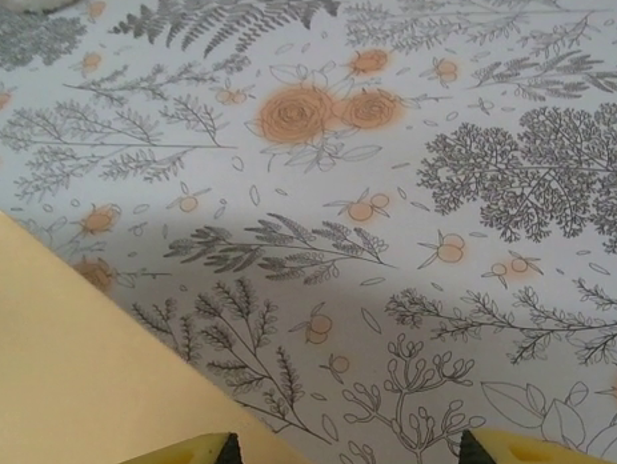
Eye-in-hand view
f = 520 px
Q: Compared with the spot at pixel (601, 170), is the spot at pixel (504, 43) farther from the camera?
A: Yes.
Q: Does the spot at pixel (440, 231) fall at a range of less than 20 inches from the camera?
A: Yes.
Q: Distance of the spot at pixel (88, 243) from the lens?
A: 10.7 inches.
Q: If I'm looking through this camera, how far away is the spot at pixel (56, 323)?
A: 4.9 inches.
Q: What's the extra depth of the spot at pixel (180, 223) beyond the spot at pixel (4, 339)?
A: 5.8 inches.
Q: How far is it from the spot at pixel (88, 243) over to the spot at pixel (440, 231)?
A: 6.9 inches.
